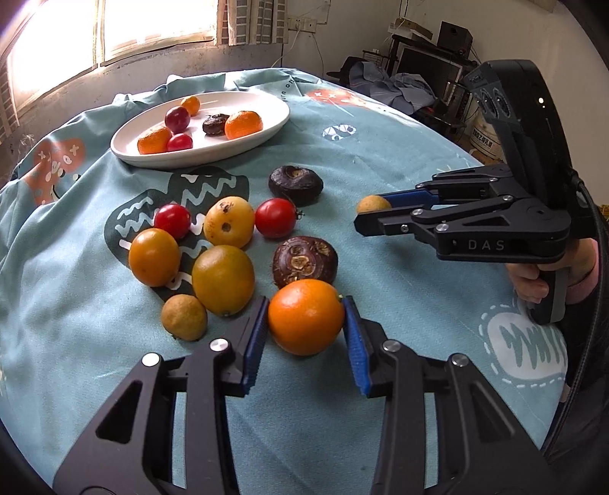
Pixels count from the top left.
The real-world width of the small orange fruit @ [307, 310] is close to 0.037m.
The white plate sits 0.311m from the camera.
